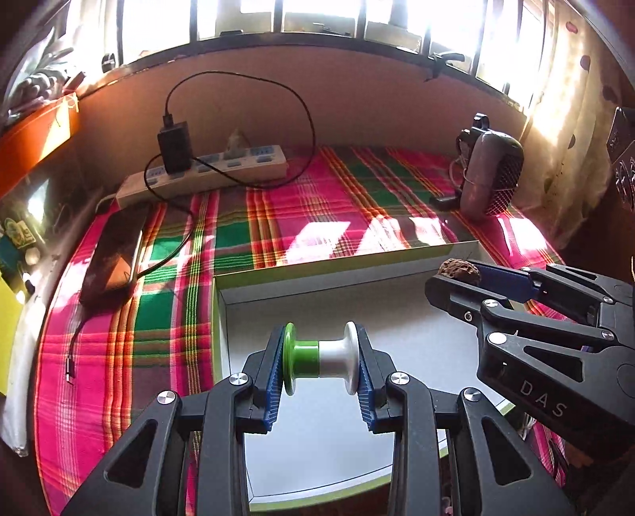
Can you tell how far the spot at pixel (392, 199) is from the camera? Roughly 306 mm.
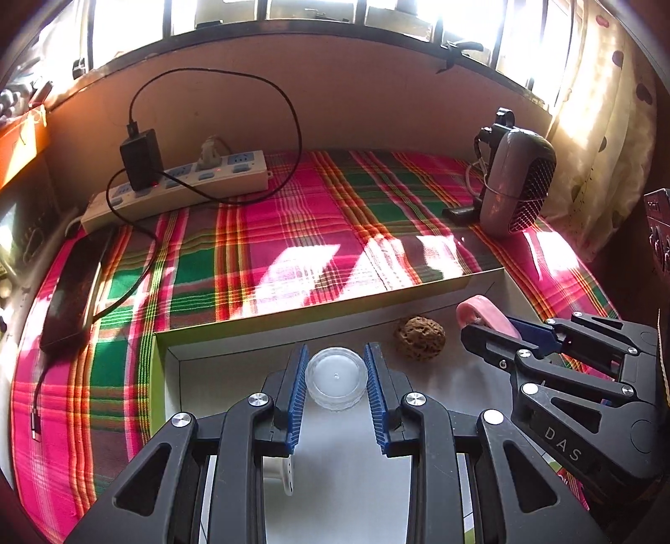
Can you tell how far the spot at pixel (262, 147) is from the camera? Roughly 343 mm.
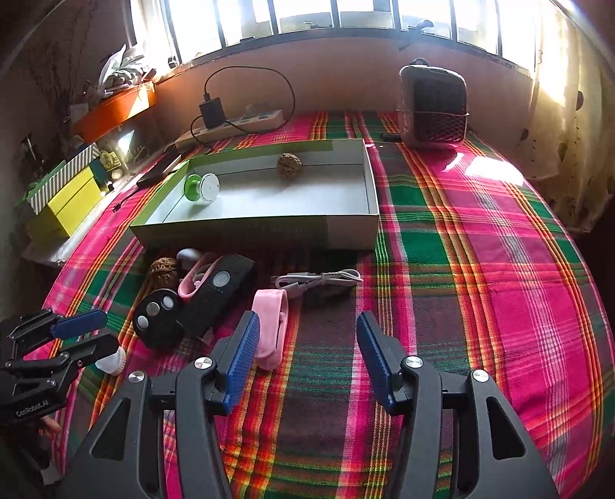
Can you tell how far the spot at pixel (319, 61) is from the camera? Roughly 399 mm.
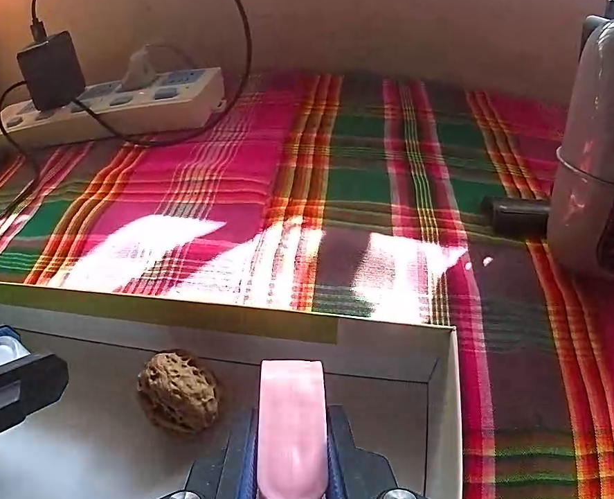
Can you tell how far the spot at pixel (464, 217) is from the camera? Roughly 226 mm.
